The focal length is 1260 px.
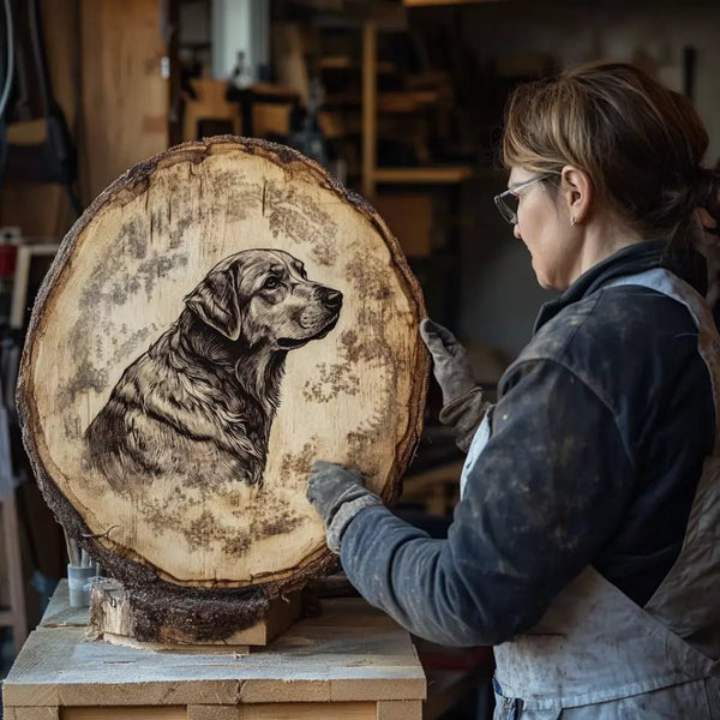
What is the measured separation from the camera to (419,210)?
21.0 ft

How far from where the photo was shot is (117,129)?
403cm

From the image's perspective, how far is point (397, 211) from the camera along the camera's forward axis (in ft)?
20.8

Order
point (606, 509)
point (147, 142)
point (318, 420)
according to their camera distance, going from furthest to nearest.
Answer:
point (147, 142) > point (318, 420) > point (606, 509)

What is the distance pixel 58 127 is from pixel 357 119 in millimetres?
3210

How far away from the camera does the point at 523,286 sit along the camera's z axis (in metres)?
9.25

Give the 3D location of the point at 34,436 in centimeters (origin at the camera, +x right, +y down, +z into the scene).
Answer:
(-56, 13, 215)

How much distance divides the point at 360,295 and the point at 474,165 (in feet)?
19.1

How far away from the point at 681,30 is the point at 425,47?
2371 mm

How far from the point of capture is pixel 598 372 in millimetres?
1661

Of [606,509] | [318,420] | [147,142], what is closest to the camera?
[606,509]

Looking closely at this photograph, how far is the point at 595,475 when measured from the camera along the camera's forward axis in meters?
1.64

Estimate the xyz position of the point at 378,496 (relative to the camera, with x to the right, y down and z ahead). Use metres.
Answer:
(0.03, 0.23, 2.12)

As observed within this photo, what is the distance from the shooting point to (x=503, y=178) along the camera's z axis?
856 cm

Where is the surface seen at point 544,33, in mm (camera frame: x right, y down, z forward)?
(1327, -2356, 9062)

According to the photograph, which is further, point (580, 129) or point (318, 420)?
point (318, 420)

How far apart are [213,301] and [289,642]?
2.02 feet

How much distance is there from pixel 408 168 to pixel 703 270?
489 cm

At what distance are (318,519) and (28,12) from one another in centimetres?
230

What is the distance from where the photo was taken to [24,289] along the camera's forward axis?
394 cm

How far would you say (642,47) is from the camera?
348 inches

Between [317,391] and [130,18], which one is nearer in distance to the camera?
[317,391]

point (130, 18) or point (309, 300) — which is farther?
point (130, 18)
